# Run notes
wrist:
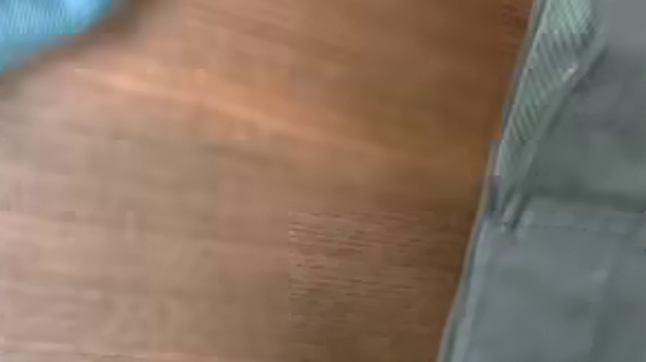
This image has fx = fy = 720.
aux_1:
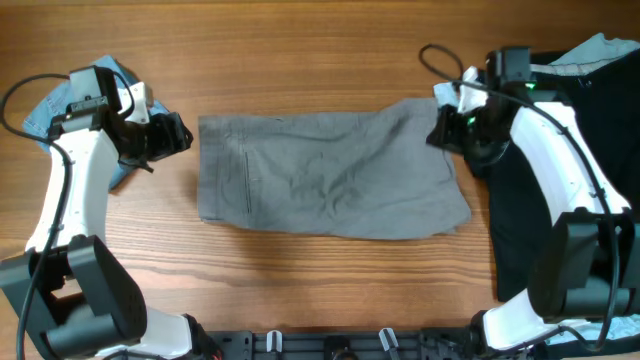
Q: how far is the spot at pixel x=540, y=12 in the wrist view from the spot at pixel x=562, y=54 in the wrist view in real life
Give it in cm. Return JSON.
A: {"answer_cm": 1.3}
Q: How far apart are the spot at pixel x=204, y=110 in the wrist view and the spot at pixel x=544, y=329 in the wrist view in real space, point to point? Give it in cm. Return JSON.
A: {"answer_cm": 11.4}
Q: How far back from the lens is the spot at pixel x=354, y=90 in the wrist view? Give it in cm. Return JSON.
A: {"answer_cm": 18.9}
